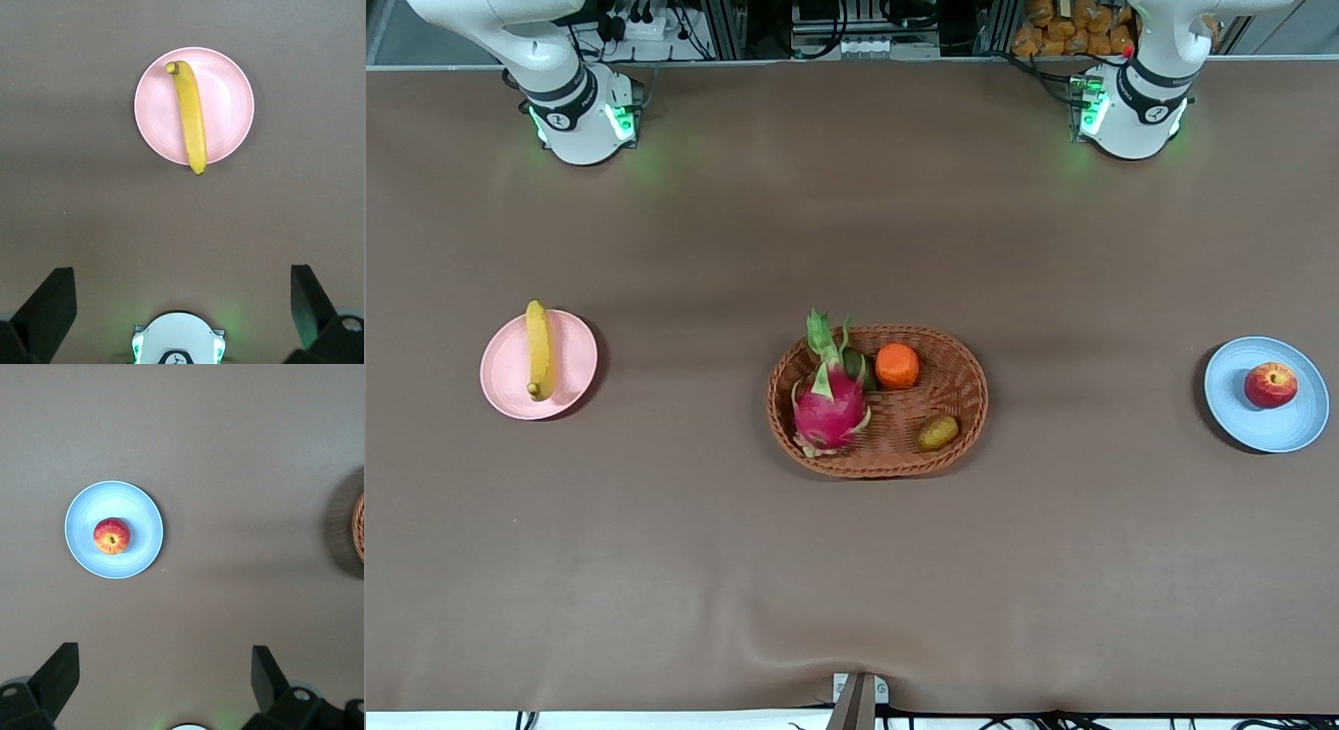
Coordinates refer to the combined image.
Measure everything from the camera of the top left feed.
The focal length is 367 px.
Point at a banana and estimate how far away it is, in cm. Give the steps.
Position in the image: (189, 118)
Edge pixels: (178, 61), (204, 169)
Span in pixels = sqrt((204 - 178)^2 + (169 - 61)^2) = 111 px
Physical span ≈ 18.0 cm
Depth = focal length * physical span / span in pixels = 367 * 18.0 / 111 = 59.5 cm
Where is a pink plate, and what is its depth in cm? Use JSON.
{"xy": [228, 104], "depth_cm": 61.3}
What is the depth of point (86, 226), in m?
0.678
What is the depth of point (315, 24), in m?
0.588
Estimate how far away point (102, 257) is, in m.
0.694
